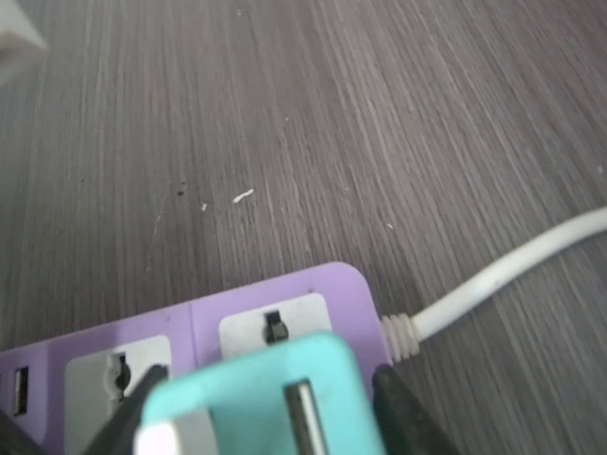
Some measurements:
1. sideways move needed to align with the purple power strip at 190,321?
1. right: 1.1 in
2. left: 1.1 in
2
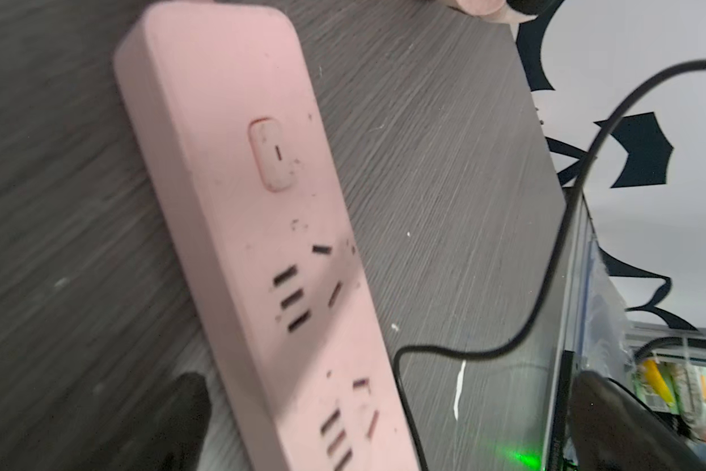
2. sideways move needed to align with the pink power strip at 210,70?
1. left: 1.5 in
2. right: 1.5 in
1
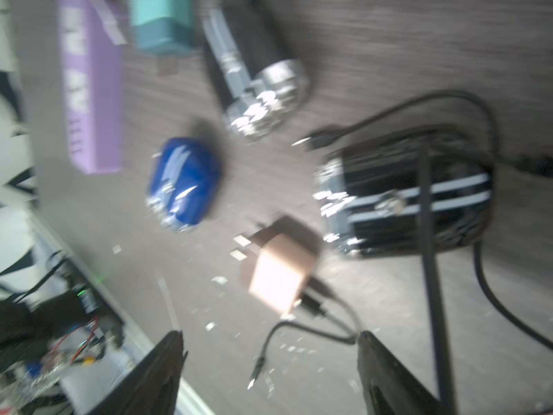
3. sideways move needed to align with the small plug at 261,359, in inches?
left: 0.6 in
